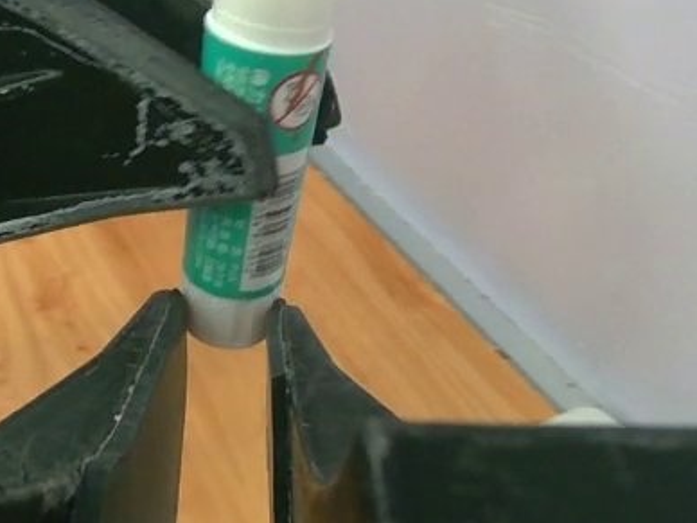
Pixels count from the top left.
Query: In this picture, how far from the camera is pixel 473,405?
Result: 552 millimetres
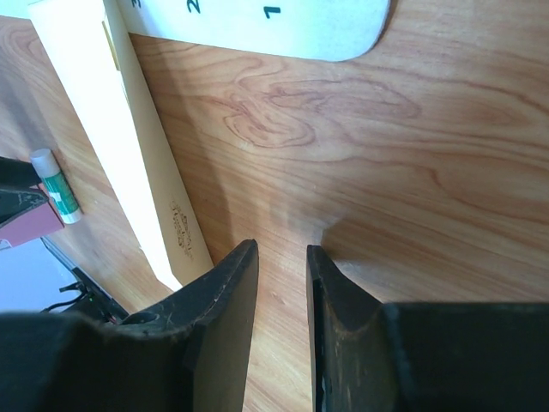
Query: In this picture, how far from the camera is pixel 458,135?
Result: 87 millimetres
